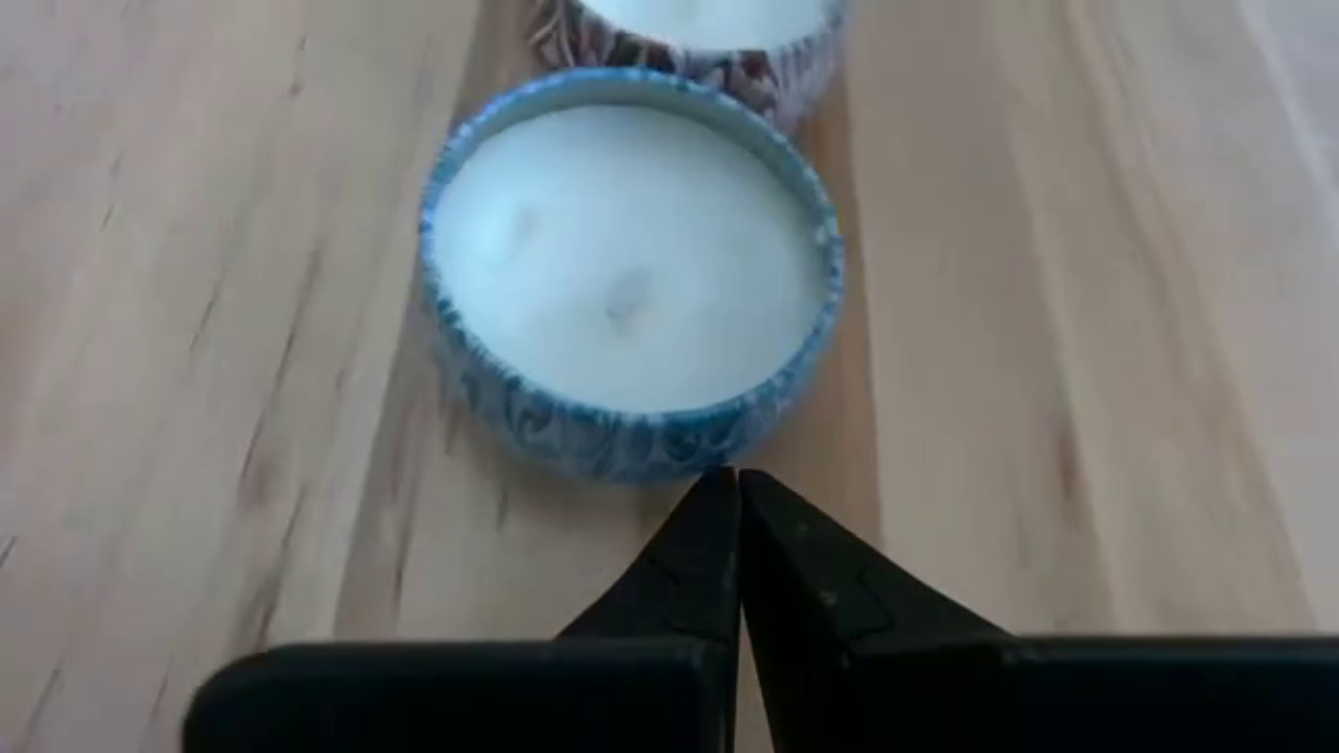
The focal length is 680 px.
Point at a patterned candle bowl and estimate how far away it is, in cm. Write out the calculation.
Pixel: (611, 446)
Endpoints: (423, 276), (844, 276)
Size in the image = 844 − 423 = 421 px
Actual size ≈ 6.3 cm
Distance = focal length × actual size ÷ size in the image = 680 × 6.3 ÷ 421 = 10.2 cm
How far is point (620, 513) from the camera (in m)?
0.120
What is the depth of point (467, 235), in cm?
10.4
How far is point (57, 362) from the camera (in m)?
0.113
